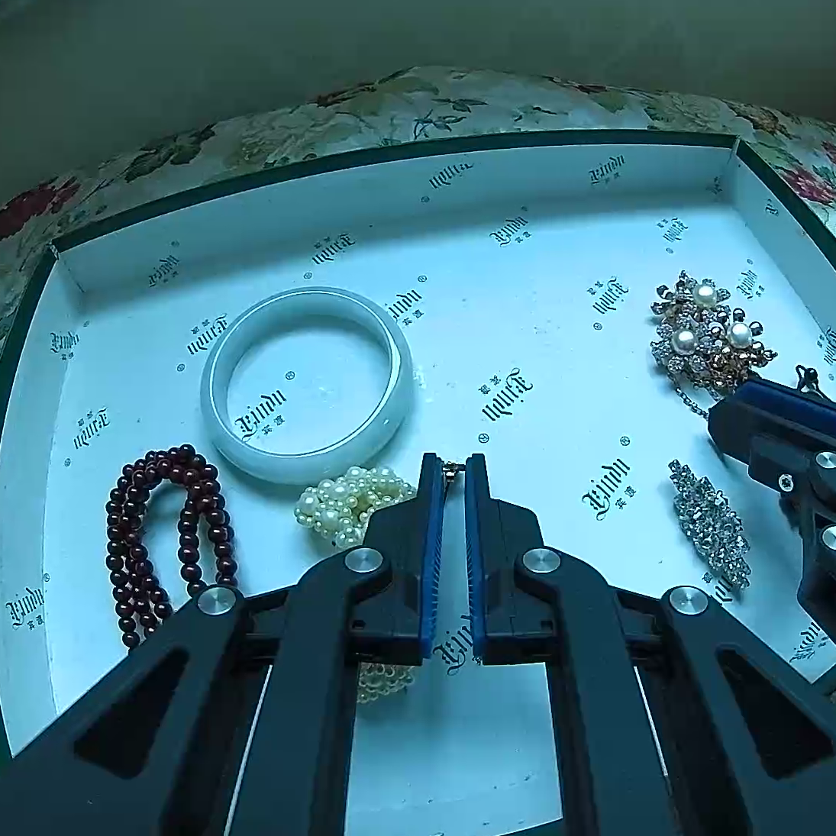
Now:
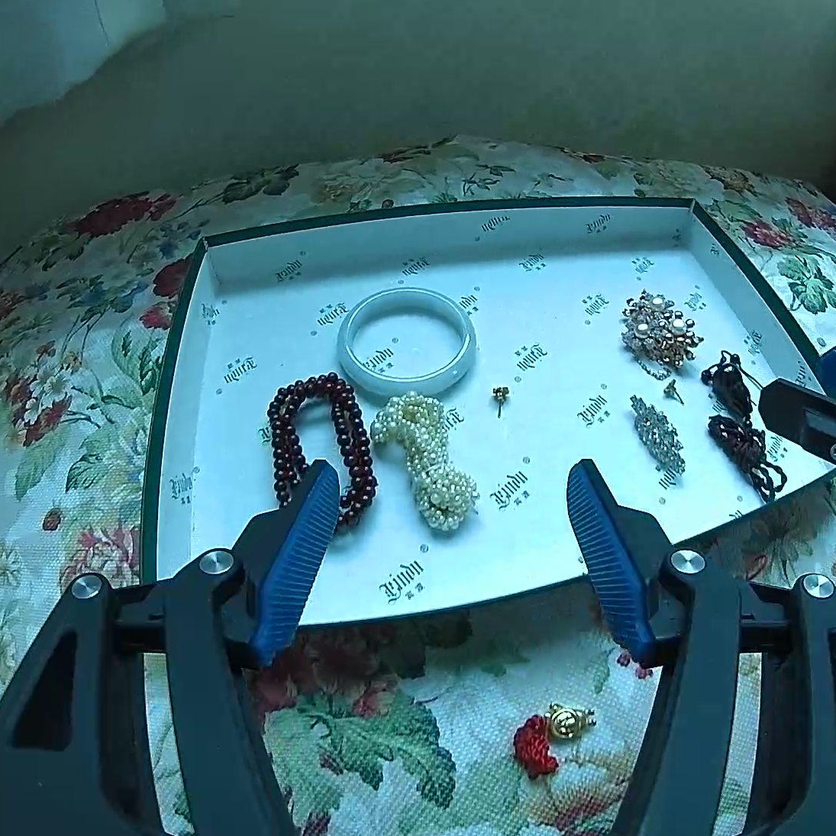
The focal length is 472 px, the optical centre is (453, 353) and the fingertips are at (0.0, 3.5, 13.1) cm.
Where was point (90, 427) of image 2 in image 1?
out of view
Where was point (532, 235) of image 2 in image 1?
[509, 189]
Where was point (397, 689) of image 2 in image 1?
out of view
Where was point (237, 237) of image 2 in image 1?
[91, 233]
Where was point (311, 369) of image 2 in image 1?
[167, 433]
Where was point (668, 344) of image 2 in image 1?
[723, 363]
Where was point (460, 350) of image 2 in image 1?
[385, 391]
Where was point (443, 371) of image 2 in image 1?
[358, 434]
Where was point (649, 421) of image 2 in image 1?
[699, 505]
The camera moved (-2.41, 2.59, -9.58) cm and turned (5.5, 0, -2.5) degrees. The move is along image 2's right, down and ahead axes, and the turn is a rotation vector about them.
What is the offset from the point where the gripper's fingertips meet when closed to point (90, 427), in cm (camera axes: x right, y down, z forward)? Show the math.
In image 1: out of view, so can't triangulate
Depth ≈ 19.9 cm
Right of the camera ≈ -19.9 cm
Down from the camera ≈ 4.1 cm
Offset = (right, down, depth) - fingertips = (-19.9, 4.1, 19.9) - (0.0, 3.5, 13.1) = (-19.9, 0.6, 6.8) cm
Between the fingers? no
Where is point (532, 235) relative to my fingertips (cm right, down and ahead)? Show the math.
In image 1: (509, 189)
Lens distortion: small
With the camera's turn undone = (509, 189) rotated by (-5.5, 0, 2.5) degrees = (513, 241)
Disparity in x = 513 - 532 = -19 px
Pixels from centre = 513 - 453 = 60 px
Depth = (focal length * move right - pixels from centre * move ahead) / disparity = (472 * (-2.41) - 60 * (-9.58)) / (-19) = (-1137.52 - (-574.8)) / (-19) = -562.72 / (-19) = 29.6 cm
Right of the camera ≈ 5.1 cm
Down from the camera ≈ -7.7 cm
Offset = (right, down, depth) - fingertips = (5.1, -7.7, 29.6) - (0.0, 3.5, 13.1) = (5.1, -11.2, 16.5) cm
Between the fingers? no
